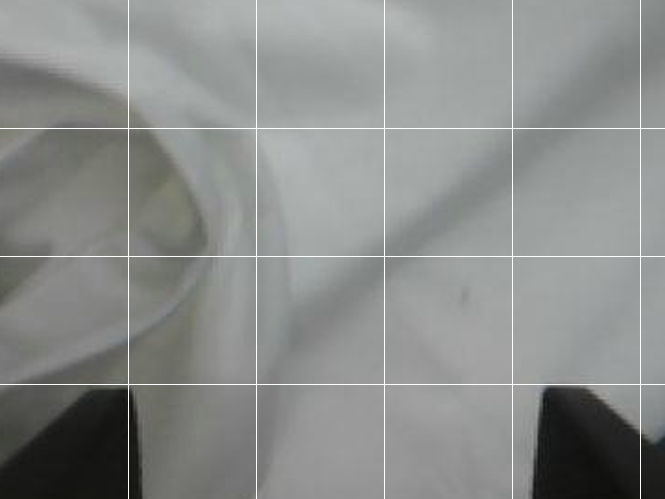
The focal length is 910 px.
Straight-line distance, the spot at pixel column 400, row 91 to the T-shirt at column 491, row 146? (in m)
I'd say 0.027 m.
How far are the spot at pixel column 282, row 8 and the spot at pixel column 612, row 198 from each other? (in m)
Estimated: 0.097 m.
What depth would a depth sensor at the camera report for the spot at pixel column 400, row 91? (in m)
About 0.220 m.
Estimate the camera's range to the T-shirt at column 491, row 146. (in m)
Around 0.226 m.
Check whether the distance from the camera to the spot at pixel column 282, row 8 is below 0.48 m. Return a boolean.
true
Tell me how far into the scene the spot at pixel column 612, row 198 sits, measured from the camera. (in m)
Its depth is about 0.234 m.
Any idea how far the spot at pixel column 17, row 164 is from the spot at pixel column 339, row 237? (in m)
It comes to 0.074 m.
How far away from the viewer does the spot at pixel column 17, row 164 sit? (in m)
I'd estimate 0.201 m.
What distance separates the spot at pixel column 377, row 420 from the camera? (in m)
0.228 m or so.
